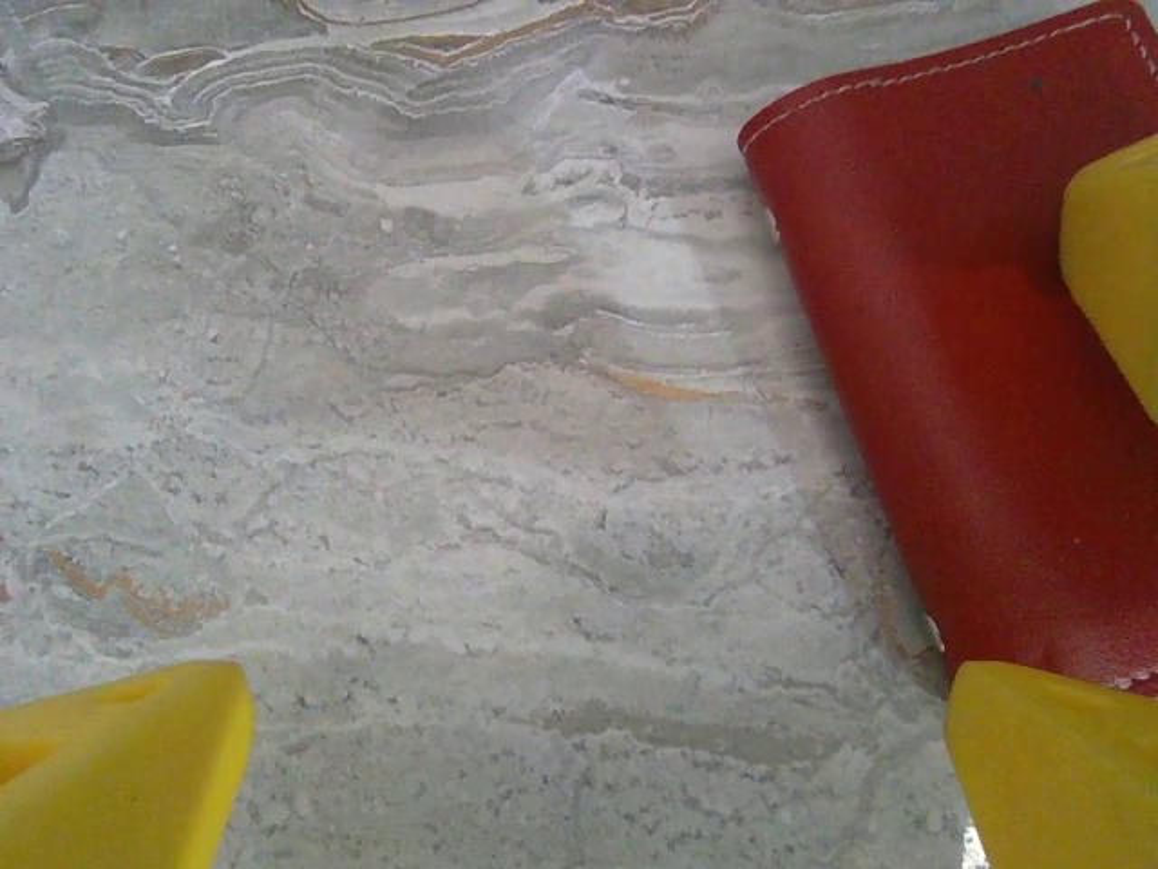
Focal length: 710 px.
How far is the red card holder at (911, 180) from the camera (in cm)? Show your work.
Real span ≈ 10.7 cm
Opposite edges: (949, 51), (949, 667)
Apparent span = 667 - 51 = 616 px
Distance = focal length · real span / apparent span = 710 · 10.7 / 616 = 12.3 cm
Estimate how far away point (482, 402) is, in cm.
12.5
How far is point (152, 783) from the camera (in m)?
0.075
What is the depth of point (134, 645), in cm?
12.0
